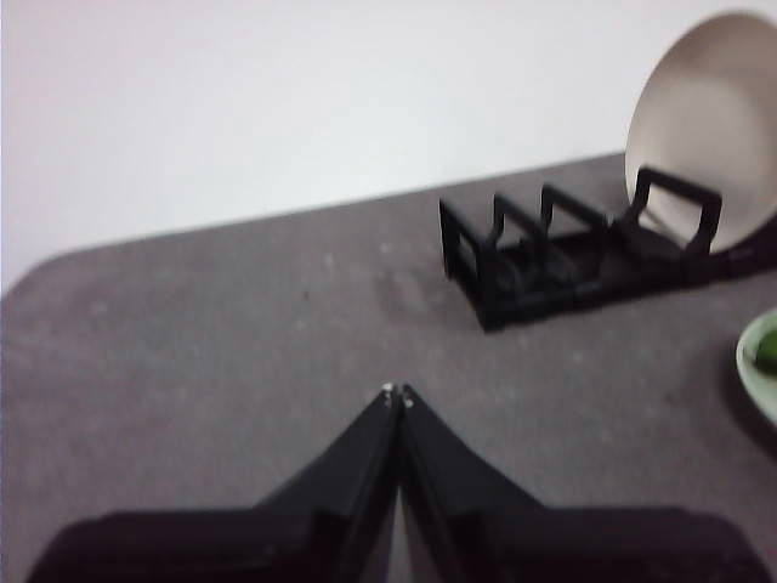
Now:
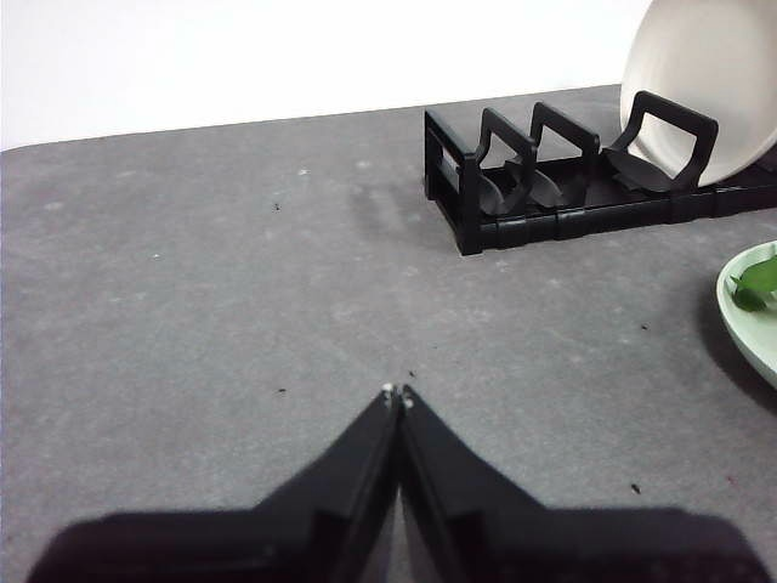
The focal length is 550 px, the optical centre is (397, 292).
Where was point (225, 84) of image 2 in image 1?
[253, 182]
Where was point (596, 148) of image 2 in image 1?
[605, 224]
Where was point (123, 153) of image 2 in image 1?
[162, 252]
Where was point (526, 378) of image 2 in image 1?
[556, 457]
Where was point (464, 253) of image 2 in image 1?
[486, 331]
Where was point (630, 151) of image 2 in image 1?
[640, 221]
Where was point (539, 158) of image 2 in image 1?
[551, 235]
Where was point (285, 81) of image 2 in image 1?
[309, 176]
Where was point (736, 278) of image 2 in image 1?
[755, 347]
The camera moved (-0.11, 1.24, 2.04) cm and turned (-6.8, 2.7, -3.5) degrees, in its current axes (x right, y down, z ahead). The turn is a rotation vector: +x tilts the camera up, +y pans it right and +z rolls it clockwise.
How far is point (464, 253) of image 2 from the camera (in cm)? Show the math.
Same point in image 1: (486, 331)
Lens distortion: small
Without the rotation = (486, 331) rotated by (6.8, -2.7, 3.5) degrees = (459, 270)
Shift in y = 270 - 253 = 17 px
Pixels from centre = 270 - 292 = -22 px
Depth = (focal length · move down - pixels from centre · move ahead) / shift = (550 · 1.24 - (-22) · 2.04) / 17 = (682 - (-44.88)) / 17 = 726.88 / 17 = 42.8 cm
